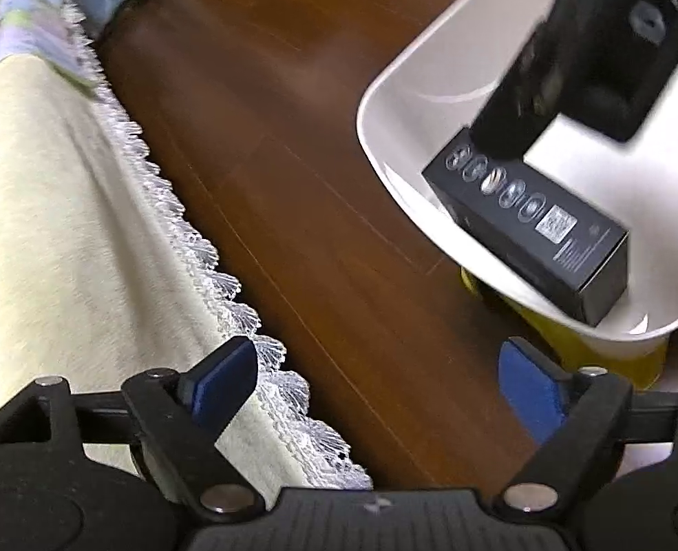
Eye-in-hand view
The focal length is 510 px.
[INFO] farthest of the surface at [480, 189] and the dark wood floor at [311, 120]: the dark wood floor at [311, 120]
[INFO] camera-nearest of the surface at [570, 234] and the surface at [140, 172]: the surface at [570, 234]
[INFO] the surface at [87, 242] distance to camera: 0.341 meters
